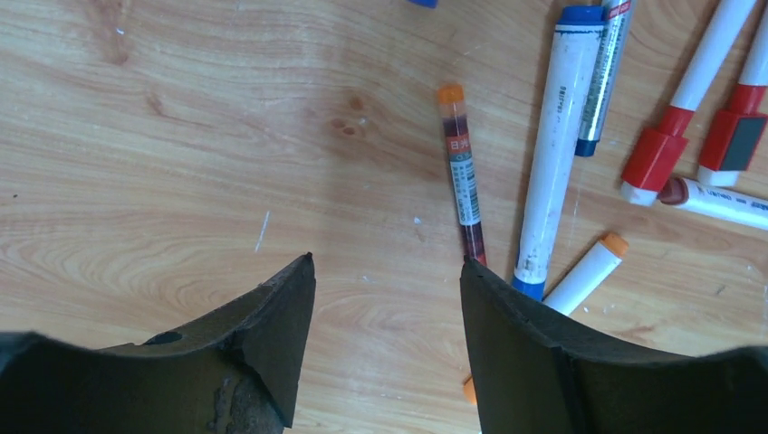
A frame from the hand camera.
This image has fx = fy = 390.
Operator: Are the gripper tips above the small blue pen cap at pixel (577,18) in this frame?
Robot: No.
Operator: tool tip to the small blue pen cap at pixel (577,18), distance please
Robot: 4 inches in a straight line.
